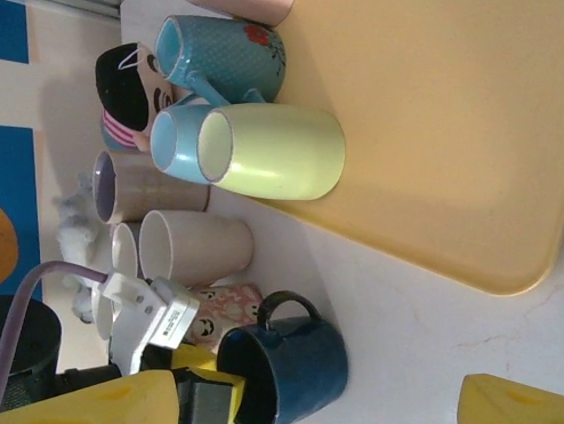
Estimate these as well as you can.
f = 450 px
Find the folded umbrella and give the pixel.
not in this picture
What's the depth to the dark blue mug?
350 mm
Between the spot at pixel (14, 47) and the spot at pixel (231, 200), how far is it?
521 mm
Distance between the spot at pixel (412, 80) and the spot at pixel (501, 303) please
170 mm
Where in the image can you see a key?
not in frame
